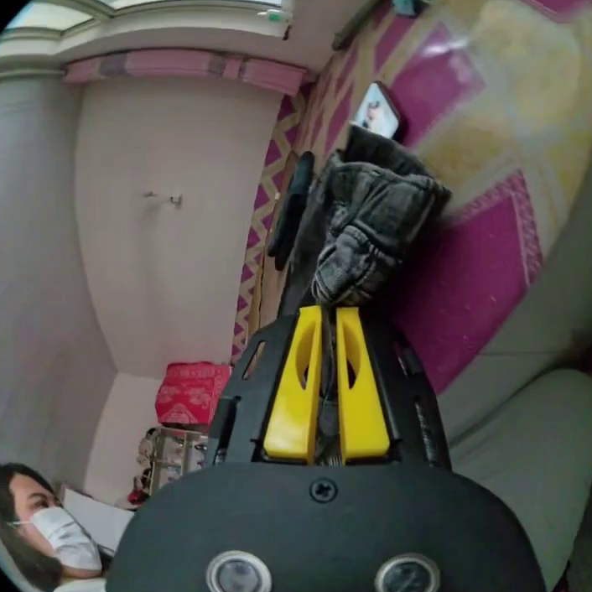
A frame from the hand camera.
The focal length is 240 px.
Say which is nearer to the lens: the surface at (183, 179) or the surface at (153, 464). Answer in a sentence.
It looks like the surface at (183, 179) is nearer.

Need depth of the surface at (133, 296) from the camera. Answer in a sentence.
It's 2.77m away.

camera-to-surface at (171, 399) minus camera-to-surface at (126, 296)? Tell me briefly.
0.52m more distance.

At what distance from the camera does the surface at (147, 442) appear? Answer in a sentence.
I'd say 2.79m.

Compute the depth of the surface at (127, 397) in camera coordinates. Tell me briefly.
3.31m.

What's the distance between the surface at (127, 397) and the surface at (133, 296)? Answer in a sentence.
It comes to 1.91m.

